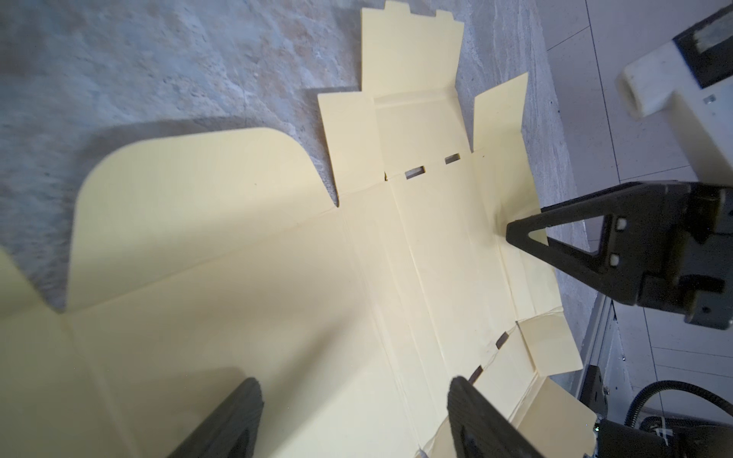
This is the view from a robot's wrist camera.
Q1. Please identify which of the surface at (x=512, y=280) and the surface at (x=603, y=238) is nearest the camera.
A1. surface at (x=603, y=238)

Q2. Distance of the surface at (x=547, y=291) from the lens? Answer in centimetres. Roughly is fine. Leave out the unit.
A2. 23

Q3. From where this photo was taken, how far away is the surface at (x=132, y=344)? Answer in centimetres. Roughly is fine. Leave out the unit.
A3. 8

